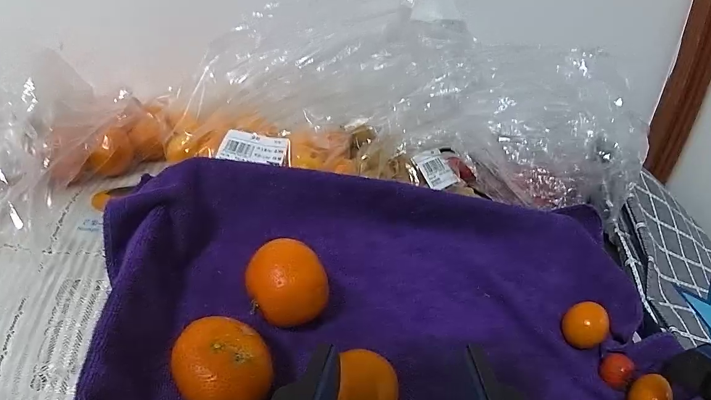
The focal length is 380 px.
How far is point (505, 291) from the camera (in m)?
0.251
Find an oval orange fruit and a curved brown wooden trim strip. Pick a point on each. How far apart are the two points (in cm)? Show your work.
Oval orange fruit: pixel (287, 287), depth ≈ 16.1 cm
Curved brown wooden trim strip: pixel (671, 123), depth ≈ 51.7 cm
Difference across the image ≈ 58.7 cm
Depth difference = 51.7 - 16.1 = 35.6 cm
Total distance = sqrt(difference across the image^2 + depth difference^2) = sqrt(58.7^2 + 35.6^2) = 68.7 cm
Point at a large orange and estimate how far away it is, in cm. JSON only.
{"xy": [219, 362], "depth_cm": 12.3}
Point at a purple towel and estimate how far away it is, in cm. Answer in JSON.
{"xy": [431, 273], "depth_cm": 25.2}
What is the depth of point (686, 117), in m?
0.499
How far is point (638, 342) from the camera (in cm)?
22.9
